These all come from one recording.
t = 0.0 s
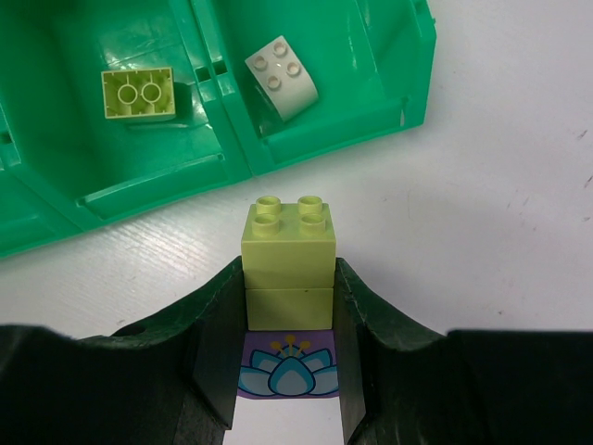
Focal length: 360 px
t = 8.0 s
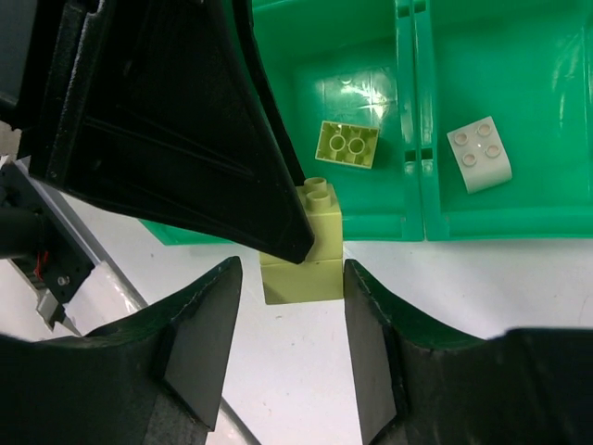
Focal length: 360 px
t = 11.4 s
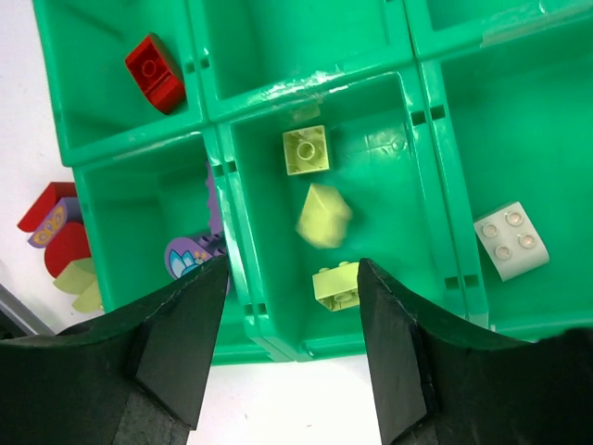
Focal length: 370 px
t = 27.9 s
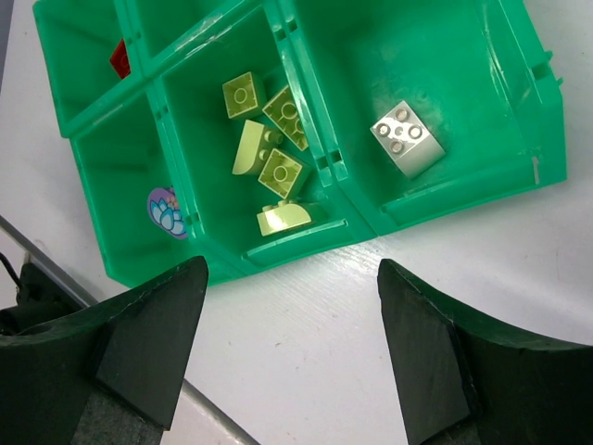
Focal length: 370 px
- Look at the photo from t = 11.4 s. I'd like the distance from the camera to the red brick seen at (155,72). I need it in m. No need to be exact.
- 0.29 metres
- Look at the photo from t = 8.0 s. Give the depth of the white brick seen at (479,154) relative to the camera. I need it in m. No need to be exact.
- 0.26 metres
